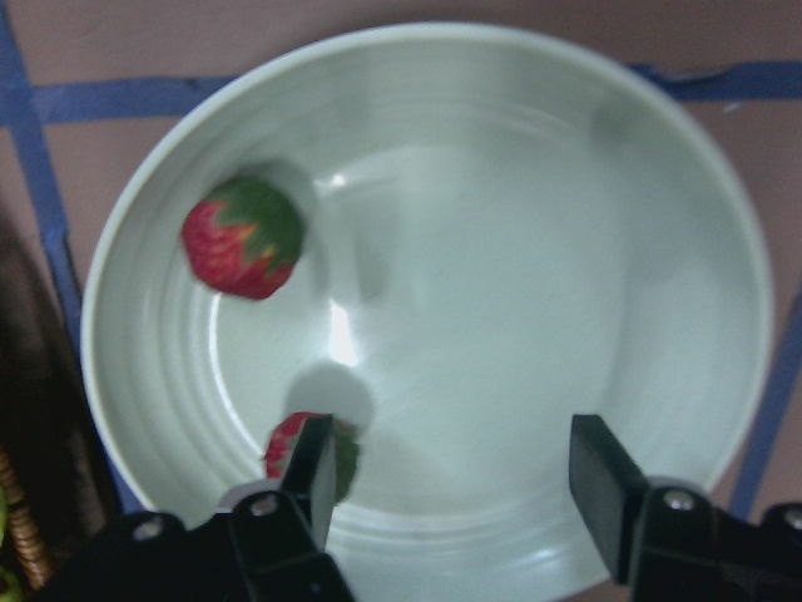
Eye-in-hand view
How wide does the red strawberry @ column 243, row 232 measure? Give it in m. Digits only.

0.029

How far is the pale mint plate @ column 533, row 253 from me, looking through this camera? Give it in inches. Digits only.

6.8

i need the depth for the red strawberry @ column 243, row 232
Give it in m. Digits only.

0.145

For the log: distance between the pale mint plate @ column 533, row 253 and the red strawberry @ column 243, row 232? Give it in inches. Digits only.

3.2

